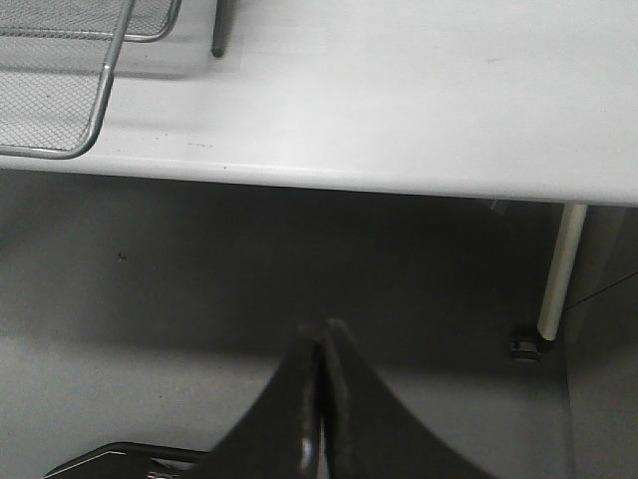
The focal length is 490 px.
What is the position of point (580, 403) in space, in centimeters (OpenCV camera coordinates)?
(47.7, 31.6, 89.2)

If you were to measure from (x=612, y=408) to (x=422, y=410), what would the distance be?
0.36 metres

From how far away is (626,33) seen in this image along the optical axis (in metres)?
0.44

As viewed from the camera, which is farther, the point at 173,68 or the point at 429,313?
the point at 429,313

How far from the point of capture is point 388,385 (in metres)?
1.03

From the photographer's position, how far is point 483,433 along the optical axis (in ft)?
3.24

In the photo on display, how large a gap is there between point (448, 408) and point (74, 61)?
907mm

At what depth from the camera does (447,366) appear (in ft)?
3.40

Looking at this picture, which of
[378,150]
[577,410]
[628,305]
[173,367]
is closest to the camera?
[378,150]

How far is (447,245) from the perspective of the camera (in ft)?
3.70

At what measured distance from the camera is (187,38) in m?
0.46

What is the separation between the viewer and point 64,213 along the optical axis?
1.20 meters

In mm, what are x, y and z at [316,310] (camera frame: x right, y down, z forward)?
(1, 185, 1093)

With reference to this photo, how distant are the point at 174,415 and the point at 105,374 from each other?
180 millimetres

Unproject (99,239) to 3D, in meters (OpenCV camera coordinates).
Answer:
(-0.516, 0.029, 1.175)

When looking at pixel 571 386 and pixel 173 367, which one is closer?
pixel 571 386

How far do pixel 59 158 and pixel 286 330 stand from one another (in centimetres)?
75.7

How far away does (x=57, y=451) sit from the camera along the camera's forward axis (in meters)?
1.01

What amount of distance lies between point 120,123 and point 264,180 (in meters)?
0.14

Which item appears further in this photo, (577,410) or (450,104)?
(577,410)

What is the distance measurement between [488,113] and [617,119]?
104 millimetres

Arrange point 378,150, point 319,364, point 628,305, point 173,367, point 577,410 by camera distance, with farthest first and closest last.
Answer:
point 173,367, point 577,410, point 628,305, point 378,150, point 319,364

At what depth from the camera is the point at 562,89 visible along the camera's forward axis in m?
0.42
